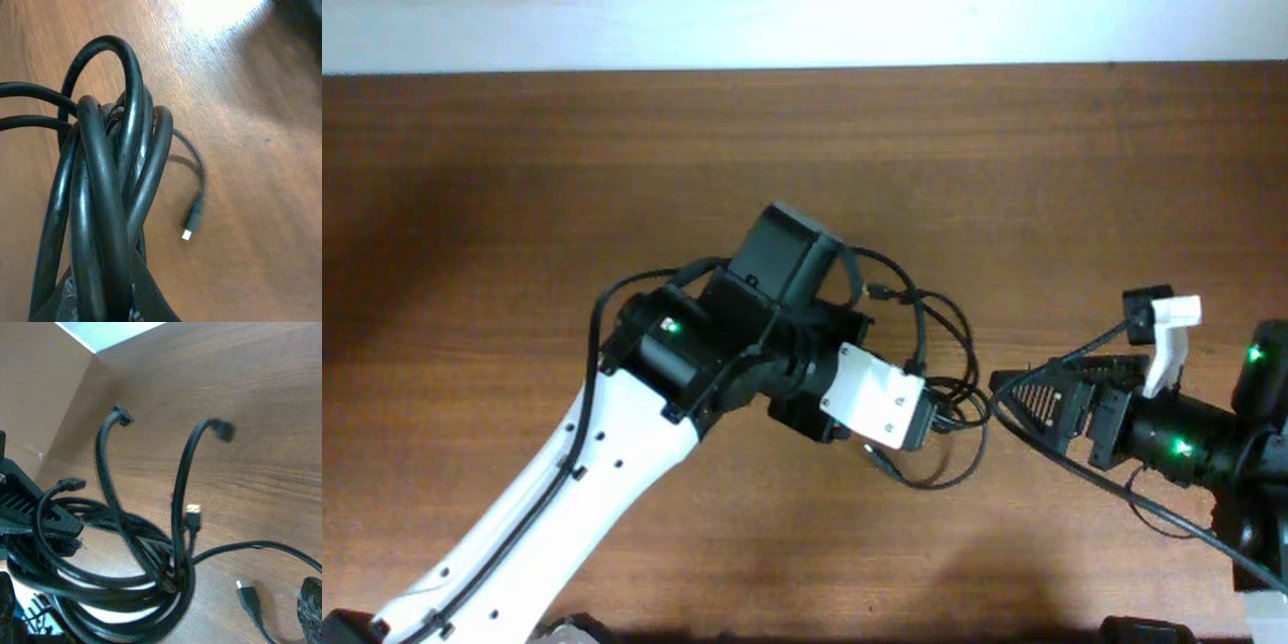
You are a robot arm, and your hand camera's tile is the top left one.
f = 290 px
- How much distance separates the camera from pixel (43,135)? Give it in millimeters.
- 383 millimeters
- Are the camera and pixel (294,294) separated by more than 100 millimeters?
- yes
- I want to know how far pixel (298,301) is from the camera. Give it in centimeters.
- 29.8 centimeters
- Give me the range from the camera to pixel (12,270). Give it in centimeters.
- 36.0 centimeters
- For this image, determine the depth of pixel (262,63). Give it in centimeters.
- 34.2 centimeters
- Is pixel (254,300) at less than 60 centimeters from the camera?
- yes
